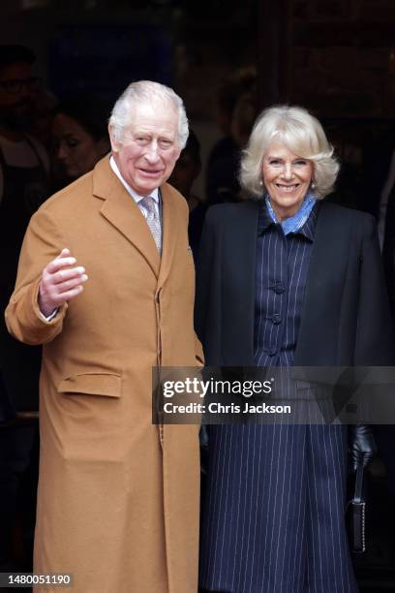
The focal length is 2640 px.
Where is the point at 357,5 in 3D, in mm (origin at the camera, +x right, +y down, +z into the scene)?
(664, -1205, 10930)

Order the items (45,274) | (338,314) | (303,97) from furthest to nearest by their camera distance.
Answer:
(303,97), (338,314), (45,274)

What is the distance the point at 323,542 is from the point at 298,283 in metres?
0.75

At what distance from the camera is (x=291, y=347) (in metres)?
7.55

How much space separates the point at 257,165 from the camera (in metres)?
7.67

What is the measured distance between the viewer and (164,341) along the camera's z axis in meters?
7.07

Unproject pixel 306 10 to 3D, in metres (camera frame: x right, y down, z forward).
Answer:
(0.45, -1.18, 10.87)

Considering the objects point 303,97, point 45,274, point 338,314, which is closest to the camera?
point 45,274

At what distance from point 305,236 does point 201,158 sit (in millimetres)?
4993

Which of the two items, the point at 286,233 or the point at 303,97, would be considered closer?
the point at 286,233

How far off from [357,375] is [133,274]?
1.01 meters

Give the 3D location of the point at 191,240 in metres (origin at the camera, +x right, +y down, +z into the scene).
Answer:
(-0.02, -0.21, 10.11)

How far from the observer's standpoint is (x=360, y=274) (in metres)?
7.65

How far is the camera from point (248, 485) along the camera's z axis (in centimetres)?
766

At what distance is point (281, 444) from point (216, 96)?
573 cm

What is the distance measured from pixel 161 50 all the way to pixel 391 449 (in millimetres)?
4187

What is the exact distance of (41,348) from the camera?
10531mm

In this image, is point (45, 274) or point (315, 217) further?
point (315, 217)

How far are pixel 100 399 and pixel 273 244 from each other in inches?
38.3

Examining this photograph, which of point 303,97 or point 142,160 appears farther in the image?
point 303,97

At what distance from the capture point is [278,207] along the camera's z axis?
771 cm

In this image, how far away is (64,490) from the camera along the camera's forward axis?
700 centimetres

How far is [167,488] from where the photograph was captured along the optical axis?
23.3 ft
